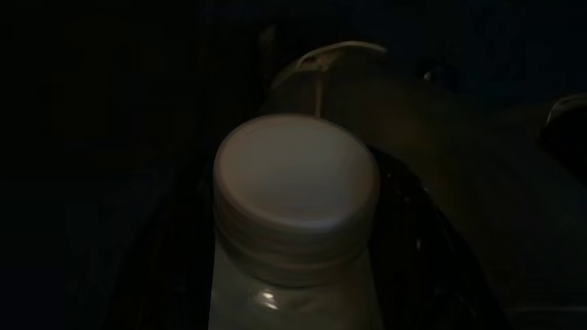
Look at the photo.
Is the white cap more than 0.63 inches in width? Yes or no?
Yes.
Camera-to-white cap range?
3.3 inches.
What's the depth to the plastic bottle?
3.4 inches.
